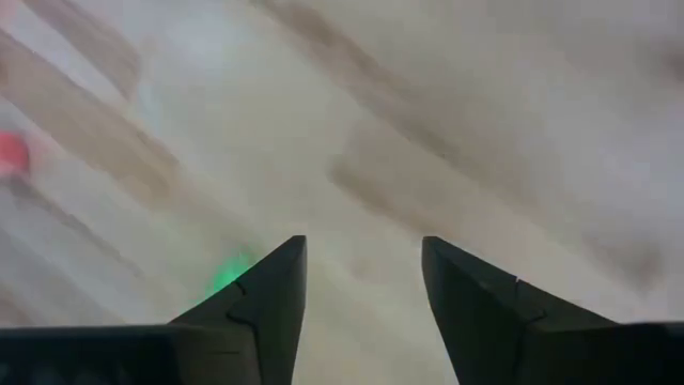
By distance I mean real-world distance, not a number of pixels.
The straight-line distance between the spot at pixel (398, 108) and the spot at pixel (510, 147) is 57 mm.
The straight-line distance between the spot at pixel (165, 119) and the spot at pixel (647, 244) is 262 mm.
The straight-line distance between the spot at pixel (230, 210) and the spot at pixel (276, 191) is 33 mm.
The camera is separated from the spot at pixel (230, 210) by 210 mm.
